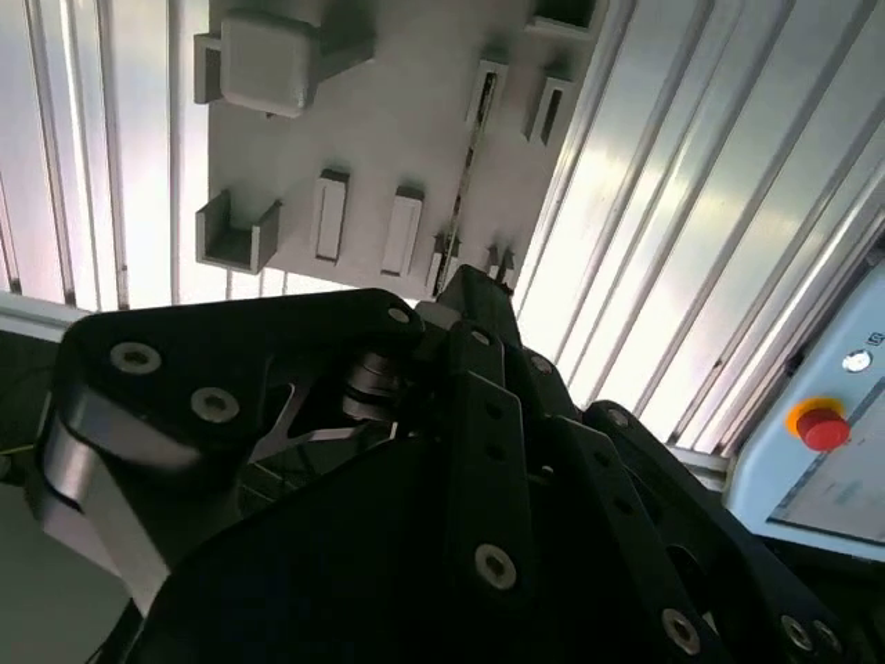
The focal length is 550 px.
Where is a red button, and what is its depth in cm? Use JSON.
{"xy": [822, 428], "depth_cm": 36.2}
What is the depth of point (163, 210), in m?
0.36
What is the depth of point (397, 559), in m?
0.07
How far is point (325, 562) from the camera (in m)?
0.07
